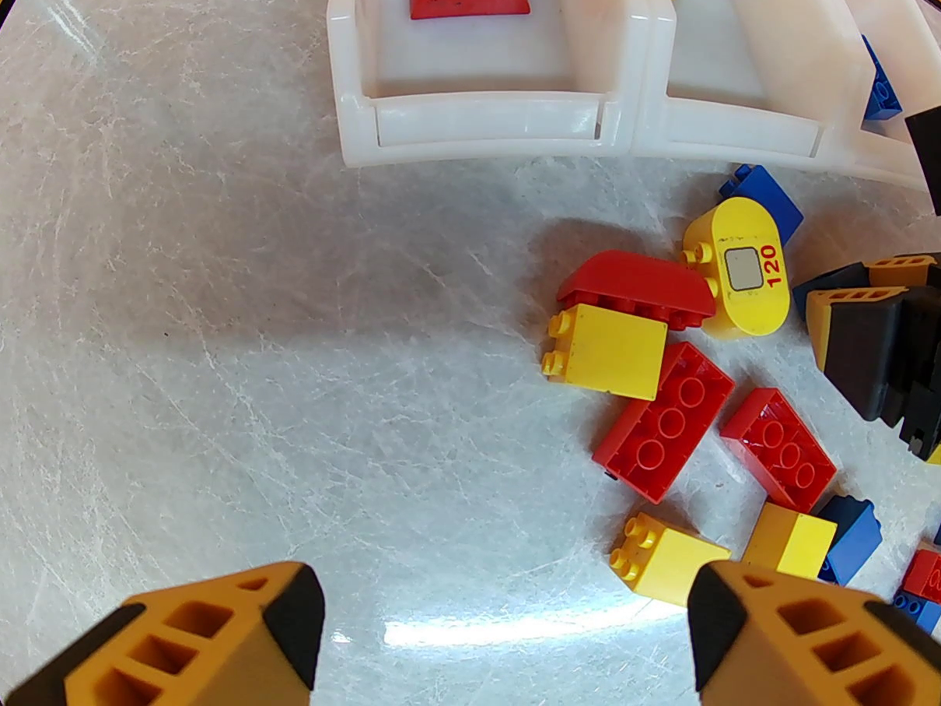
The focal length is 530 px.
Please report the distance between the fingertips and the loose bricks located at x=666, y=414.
Straight-line range from the fingertips to the loose bricks located at x=666, y=414: 145 mm.

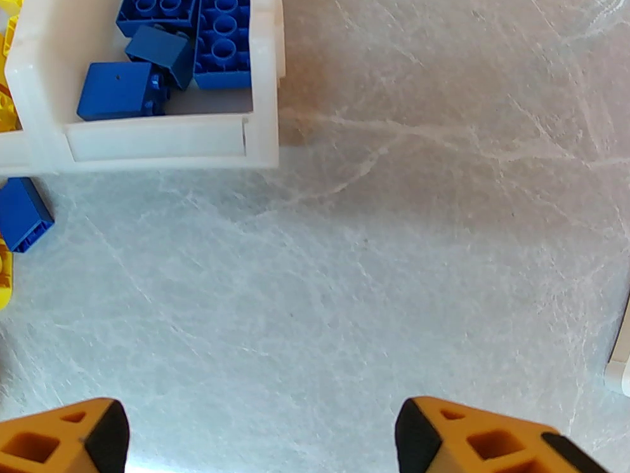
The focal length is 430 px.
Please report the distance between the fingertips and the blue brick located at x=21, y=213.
Straight-line range from the fingertips to the blue brick located at x=21, y=213: 200 mm.

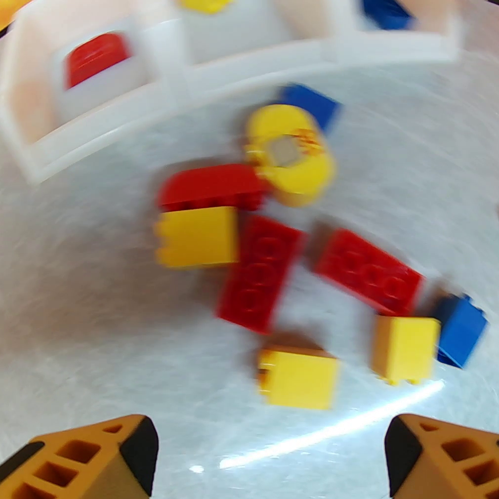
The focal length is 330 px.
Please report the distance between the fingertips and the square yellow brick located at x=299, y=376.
Straight-line range from the fingertips to the square yellow brick located at x=299, y=376: 90 mm.

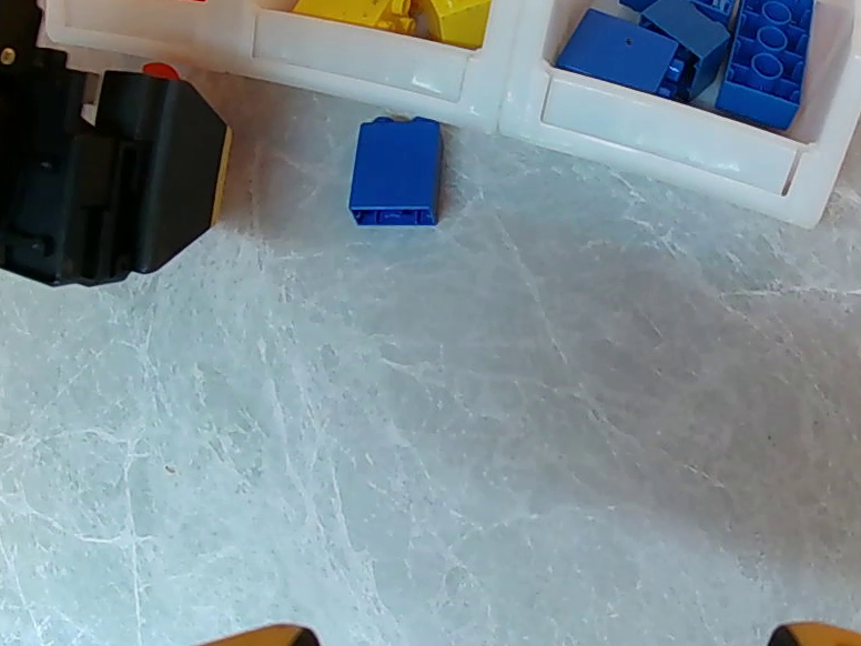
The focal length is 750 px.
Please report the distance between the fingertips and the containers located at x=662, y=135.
Straight-line range from the fingertips to the containers located at x=662, y=135: 193 mm.

